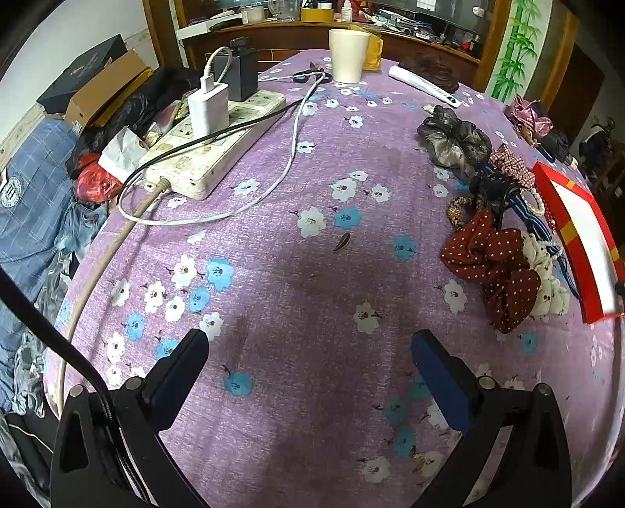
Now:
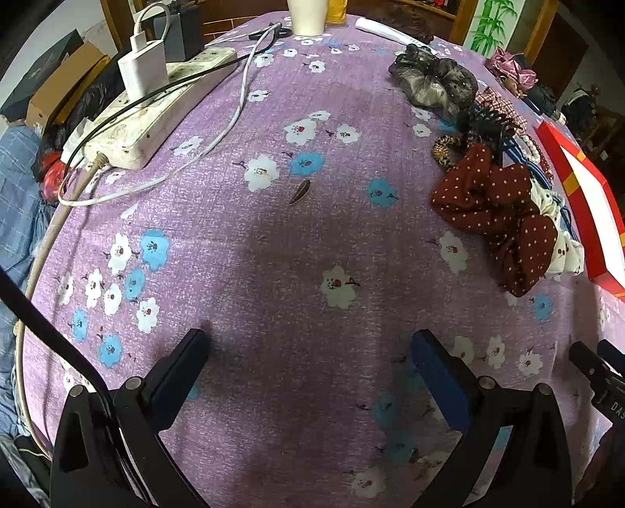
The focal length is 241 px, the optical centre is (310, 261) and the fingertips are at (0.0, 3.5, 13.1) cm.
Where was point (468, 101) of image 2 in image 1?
[483, 163]
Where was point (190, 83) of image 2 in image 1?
[248, 127]
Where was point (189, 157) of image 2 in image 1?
[248, 198]
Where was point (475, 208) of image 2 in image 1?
[475, 262]
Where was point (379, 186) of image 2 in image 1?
[402, 241]
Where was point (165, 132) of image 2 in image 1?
[225, 170]
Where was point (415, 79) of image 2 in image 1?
[439, 142]
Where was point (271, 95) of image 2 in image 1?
[317, 149]
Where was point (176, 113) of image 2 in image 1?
[236, 154]
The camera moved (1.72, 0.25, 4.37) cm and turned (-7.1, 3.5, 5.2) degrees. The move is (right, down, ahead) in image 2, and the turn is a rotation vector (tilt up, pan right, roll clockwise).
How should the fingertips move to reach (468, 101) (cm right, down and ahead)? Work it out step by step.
Same point in image 1: (483, 163)
Lens distortion: too large to triangulate
Depth by eye ≈ 16.2 cm
Right of the camera ≈ 16.0 cm
Down from the camera ≈ -16.1 cm
From the fingertips = (right, down, depth) - fingertips = (16.0, -16.1, 16.2) - (0.0, 3.5, 13.1) = (16.0, -19.6, 3.1) cm
Would the fingertips close on that exact spot? no
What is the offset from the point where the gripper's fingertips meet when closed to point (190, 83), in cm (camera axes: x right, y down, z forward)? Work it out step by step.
Same point in image 1: (248, 127)
Lens distortion: too large to triangulate
Depth by eye ≈ 15.5 cm
Right of the camera ≈ -11.1 cm
Down from the camera ≈ -16.5 cm
From the fingertips = (right, down, depth) - fingertips = (-11.1, -16.5, 15.5) - (0.0, 3.5, 13.1) = (-11.1, -20.0, 2.4) cm
Would the fingertips close on that exact spot? no
